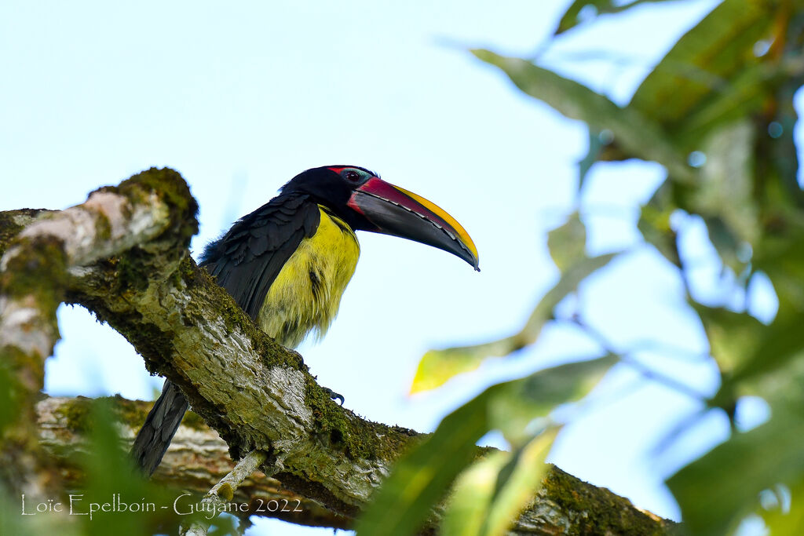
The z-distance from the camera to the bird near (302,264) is 100.0 centimetres.
